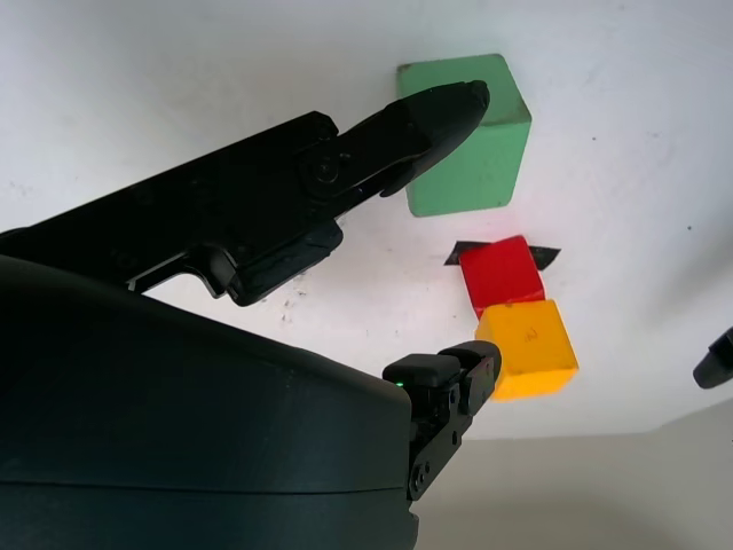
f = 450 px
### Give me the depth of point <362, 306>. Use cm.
36.8 cm or so.

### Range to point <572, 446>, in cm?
Around 89.9 cm.

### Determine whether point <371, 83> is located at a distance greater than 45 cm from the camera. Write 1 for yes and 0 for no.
0

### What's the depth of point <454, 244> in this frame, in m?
It's roughly 0.310 m from the lens.

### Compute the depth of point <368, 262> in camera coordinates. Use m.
I'd say 0.319 m.

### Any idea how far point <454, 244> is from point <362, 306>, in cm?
I'd say 9.8 cm.

